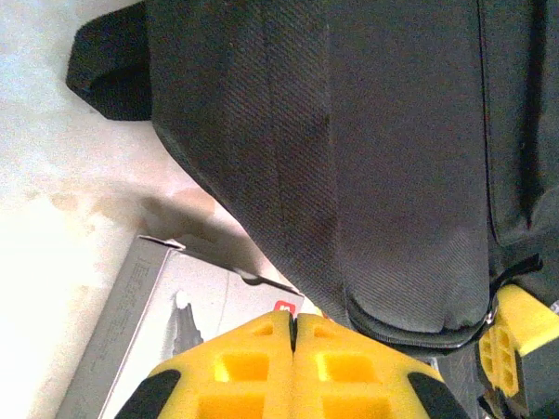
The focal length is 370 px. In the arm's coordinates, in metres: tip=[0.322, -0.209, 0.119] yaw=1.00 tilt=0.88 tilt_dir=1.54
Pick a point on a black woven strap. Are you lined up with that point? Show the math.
Black woven strap: at (123, 93)
Going straight down, the gripper lands at: (160, 278)
Error right in the image ≈ -0.008 m
Error up in the image ≈ 0.073 m
Image right, in the arm's axes = (cos(yaw), sin(yaw)) = (cos(1.00), sin(1.00)) = (0.540, 0.841)
Image up, in the arm's axes = (-sin(yaw), cos(yaw)) = (-0.841, 0.540)
Move = error right * image right + error up * image up = -0.008 * (0.540, 0.841) + 0.073 * (-0.841, 0.540) = (-0.066, 0.033) m
New position = tip + move = (0.322, -0.209) + (-0.066, 0.033) = (0.256, -0.176) m
Distance to move = sqrt((-0.066)^2 + 0.033^2) = 0.074 m
Lined up (within 0.02 m)? 0.074 >= 0.02, so no
